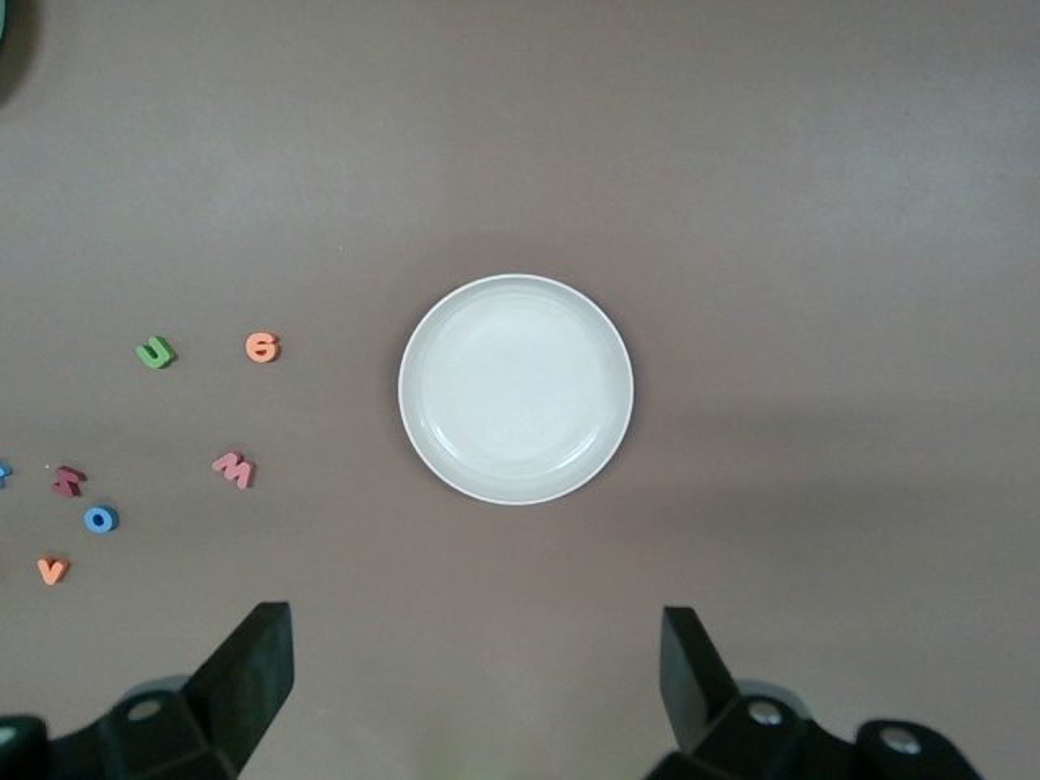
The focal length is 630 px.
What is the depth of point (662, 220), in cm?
52.7
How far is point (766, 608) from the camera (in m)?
0.59
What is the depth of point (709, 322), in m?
0.54
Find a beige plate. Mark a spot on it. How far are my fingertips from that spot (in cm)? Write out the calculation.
Where the fingertips would meet: pixel (482, 621), depth ≈ 16.4 cm
Beige plate: pixel (515, 389), depth ≈ 55.1 cm
Ahead = object depth - fingertip depth = 55.1 - 16.4 = 38.7 cm
Right of the fingertips ≈ 0.4 cm
Down from the fingertips ≈ -6.3 cm
Total distance = sqrt(ahead^2 + right^2 + down^2) = sqrt(38.7^2 + 0.4^2 + (-6.3)^2) = 39.2 cm
